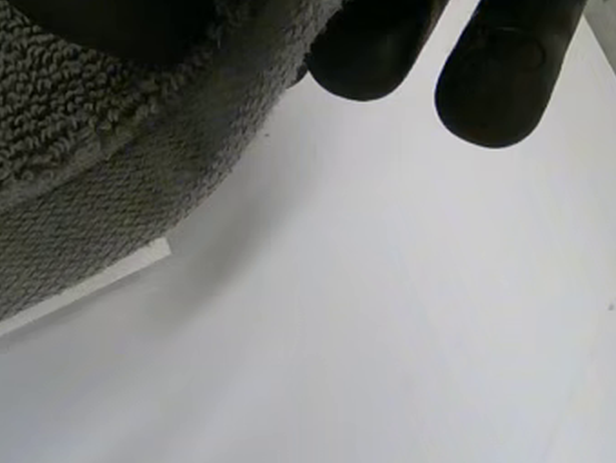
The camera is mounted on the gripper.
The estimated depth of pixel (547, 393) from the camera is 0.315 m.
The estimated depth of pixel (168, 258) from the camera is 0.187 m.
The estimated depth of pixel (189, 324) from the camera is 0.188 m.
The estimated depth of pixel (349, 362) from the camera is 0.229 m.
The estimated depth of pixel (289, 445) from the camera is 0.203 m.
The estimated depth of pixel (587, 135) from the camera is 0.443 m.
